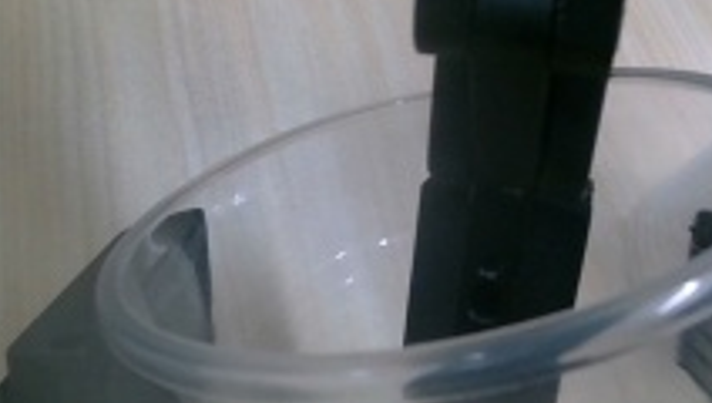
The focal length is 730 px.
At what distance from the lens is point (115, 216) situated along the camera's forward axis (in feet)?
0.571

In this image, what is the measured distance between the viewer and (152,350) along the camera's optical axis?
2.80 inches

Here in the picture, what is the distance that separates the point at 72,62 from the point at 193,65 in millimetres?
31

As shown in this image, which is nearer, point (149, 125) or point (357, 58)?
point (149, 125)

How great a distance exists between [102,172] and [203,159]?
0.025 meters

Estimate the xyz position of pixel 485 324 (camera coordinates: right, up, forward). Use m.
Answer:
(0.018, -0.017, 0.099)

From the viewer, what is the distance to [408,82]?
0.233 metres

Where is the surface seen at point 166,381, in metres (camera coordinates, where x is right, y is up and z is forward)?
(-0.018, -0.017, 0.070)

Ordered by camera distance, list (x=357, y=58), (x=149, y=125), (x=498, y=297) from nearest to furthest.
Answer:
(x=498, y=297) < (x=149, y=125) < (x=357, y=58)

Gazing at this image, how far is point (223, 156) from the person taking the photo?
7.60 inches

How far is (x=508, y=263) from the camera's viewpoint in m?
0.093

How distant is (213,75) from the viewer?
20.6 centimetres

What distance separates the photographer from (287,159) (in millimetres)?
141

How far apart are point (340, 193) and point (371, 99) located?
0.077 meters

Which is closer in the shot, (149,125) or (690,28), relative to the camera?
(149,125)

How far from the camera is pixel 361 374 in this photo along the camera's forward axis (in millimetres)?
63

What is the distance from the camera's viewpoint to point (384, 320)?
6.34 inches

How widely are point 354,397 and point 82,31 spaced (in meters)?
0.167

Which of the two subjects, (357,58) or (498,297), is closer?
(498,297)

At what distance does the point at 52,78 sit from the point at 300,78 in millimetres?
68

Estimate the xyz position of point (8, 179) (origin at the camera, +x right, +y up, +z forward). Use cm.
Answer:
(-8.0, 0.5, 17.1)

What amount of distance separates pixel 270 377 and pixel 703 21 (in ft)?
1.046

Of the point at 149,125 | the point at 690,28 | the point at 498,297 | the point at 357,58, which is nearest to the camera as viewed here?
the point at 498,297
